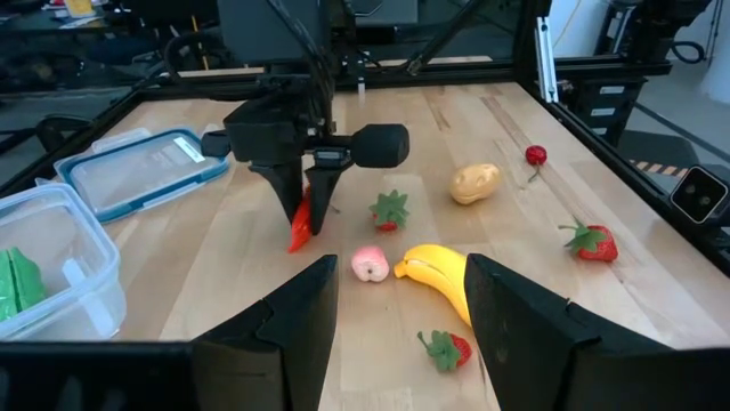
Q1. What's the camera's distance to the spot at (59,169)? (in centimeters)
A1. 47.0 cm

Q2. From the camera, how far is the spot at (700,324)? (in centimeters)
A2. 27.4 cm

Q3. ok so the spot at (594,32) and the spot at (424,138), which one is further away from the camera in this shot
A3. the spot at (594,32)

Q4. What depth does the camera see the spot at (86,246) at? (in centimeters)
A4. 36.6 cm

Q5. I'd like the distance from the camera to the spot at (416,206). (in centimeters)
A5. 40.4 cm

